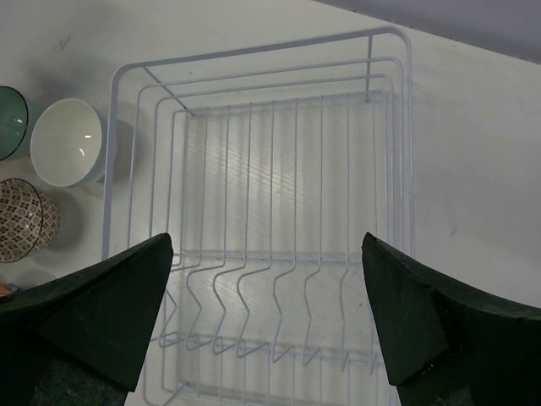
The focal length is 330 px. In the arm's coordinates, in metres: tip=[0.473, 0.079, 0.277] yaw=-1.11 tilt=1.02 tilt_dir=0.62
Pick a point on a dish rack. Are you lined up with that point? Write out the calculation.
Dish rack: pixel (267, 154)
Where the gripper would land if lowered vertically: (329, 242)
Offset right in the image ≈ -0.078 m
Offset up in the image ≈ 0.112 m
Image right, in the arm's axes = (cos(yaw), sin(yaw)) = (cos(-1.11), sin(-1.11)) = (0.445, -0.896)
Image up, in the arm's axes = (-sin(yaw), cos(yaw)) = (0.896, 0.445)
Move = offset right × image right + offset up × image up = -0.078 × (0.445, -0.896) + 0.112 × (0.896, 0.445) = (0.066, 0.120) m
Goal = tip + move = (0.473, 0.079) + (0.066, 0.120) = (0.539, 0.199) m
Length of the move = √(0.066² + 0.120²) = 0.137 m
Lined up (within 0.02 m)? 0.137 ≥ 0.02, so no
